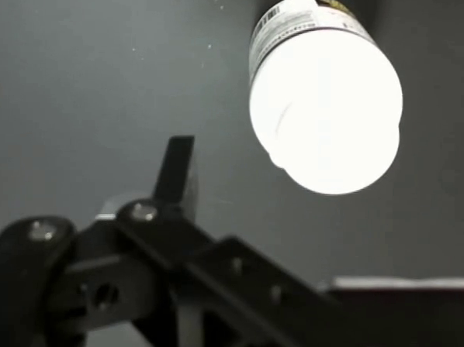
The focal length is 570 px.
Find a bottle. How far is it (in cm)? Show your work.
Location: (324, 80)
Endpoints: (250, 94), (401, 94)
Apparent span = 401 − 250 = 151 px
True span ≈ 5.2 cm
Depth = focal length × true span ÷ apparent span = 570 × 5.2 ÷ 151 = 19.6 cm
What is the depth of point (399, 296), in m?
0.094
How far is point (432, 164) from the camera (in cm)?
30.6
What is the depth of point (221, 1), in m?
0.271
